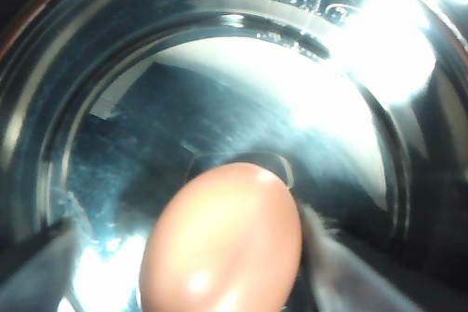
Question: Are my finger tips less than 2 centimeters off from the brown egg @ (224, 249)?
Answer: No.

